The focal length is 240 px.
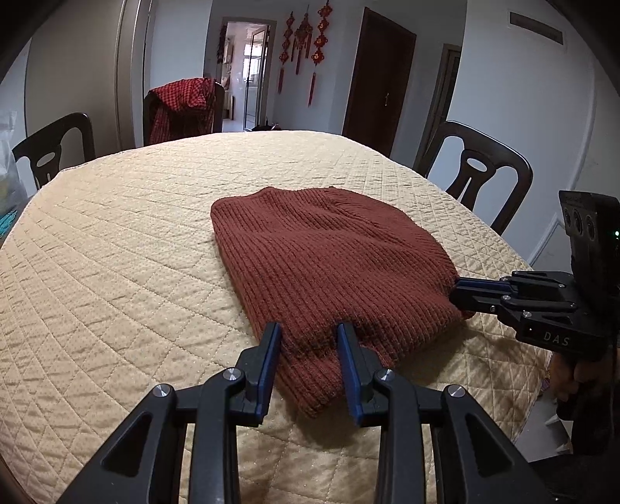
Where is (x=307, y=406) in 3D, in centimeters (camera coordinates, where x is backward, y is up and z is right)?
(-10.5, -7.1, 0.1)

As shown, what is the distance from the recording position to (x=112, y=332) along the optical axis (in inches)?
4.93

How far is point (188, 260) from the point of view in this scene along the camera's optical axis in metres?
0.191

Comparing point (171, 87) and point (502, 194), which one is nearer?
point (502, 194)

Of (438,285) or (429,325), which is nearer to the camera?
(429,325)

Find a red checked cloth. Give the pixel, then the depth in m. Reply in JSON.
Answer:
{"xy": [181, 108], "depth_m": 0.711}

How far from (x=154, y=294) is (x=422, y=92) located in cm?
308.3

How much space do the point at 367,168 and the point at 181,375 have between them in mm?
454

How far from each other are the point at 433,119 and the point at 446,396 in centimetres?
302.6

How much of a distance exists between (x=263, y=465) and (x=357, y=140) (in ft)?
9.132

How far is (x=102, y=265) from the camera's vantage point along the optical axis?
0.549ft

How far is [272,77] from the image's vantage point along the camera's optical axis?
2.600 metres

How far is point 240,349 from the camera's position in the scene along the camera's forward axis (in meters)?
0.140

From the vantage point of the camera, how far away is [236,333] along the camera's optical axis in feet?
0.489

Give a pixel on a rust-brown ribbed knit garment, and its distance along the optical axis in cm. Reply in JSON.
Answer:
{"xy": [329, 264], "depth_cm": 16.3}

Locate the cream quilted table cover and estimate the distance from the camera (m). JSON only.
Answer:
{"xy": [124, 252], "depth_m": 0.185}

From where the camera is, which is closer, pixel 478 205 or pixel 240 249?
pixel 240 249

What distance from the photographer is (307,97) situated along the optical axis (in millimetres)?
2193

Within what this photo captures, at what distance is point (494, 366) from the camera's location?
0.142 meters

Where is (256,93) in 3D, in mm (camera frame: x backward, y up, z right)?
(-2806, 2570, -732)
